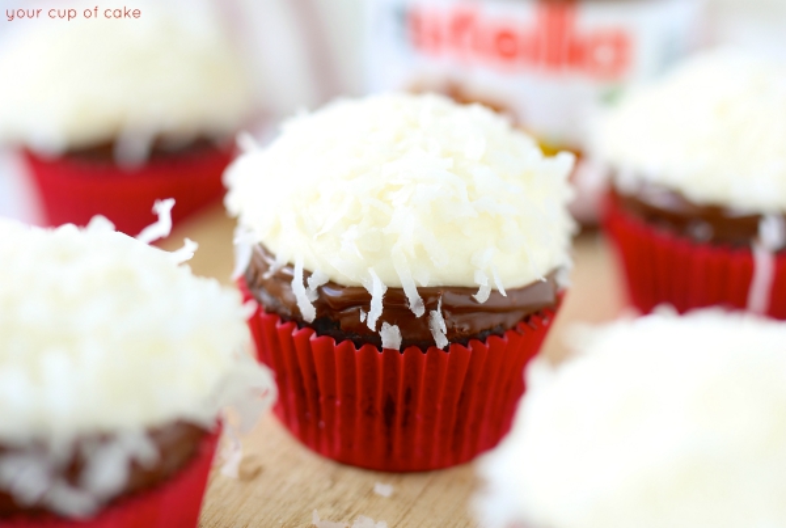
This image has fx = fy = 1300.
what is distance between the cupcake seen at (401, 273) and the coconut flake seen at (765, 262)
~109 mm
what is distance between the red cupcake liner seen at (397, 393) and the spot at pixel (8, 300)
~90 mm
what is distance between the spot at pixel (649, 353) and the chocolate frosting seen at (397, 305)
~53 mm
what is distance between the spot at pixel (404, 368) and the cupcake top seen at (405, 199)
~36 mm
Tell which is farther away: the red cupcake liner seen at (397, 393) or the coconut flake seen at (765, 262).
the coconut flake
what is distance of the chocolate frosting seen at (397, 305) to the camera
~264 mm
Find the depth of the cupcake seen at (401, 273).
~261 mm
